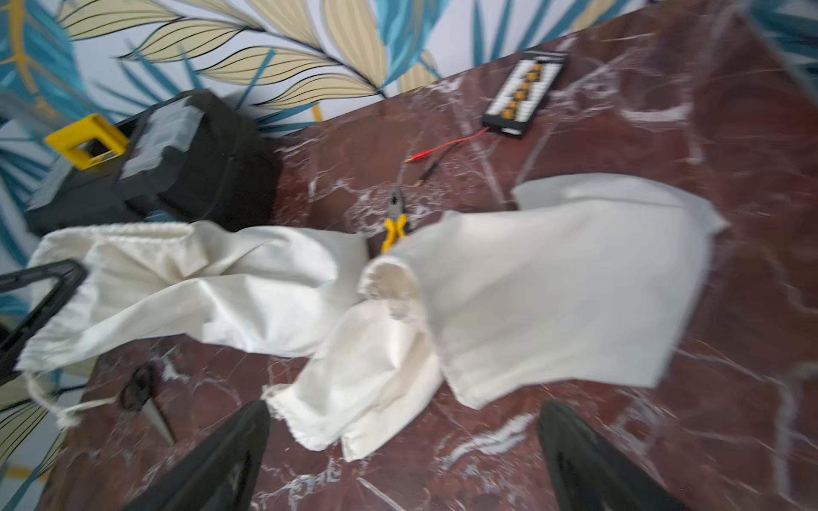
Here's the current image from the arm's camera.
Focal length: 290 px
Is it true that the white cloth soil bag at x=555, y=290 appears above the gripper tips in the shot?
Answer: Yep.
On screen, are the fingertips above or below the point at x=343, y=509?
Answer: Above.
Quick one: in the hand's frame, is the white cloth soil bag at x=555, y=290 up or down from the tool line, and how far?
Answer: Down 2.7 cm.
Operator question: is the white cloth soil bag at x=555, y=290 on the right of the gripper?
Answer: Yep.
